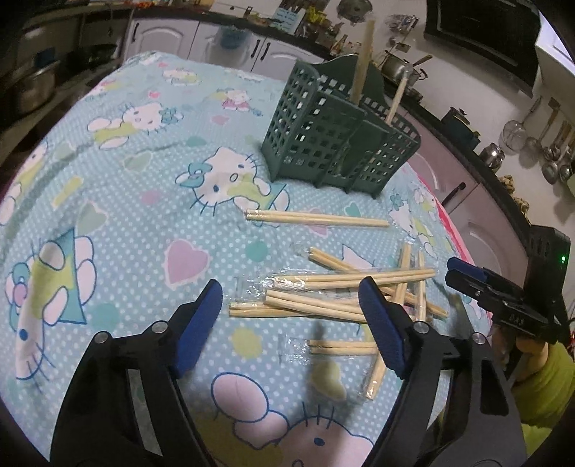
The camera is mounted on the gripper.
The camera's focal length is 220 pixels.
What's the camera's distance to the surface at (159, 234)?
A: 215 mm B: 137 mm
B
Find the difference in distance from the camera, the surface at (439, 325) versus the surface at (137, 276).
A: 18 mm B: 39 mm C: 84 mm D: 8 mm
C
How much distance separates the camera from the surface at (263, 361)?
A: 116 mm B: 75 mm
A
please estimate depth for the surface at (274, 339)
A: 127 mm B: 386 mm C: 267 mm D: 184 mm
A
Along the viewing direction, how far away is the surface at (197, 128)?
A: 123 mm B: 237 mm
B
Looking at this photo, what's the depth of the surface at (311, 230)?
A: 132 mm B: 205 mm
B
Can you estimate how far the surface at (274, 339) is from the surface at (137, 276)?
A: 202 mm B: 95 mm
B
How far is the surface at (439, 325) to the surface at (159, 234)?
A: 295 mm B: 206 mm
A
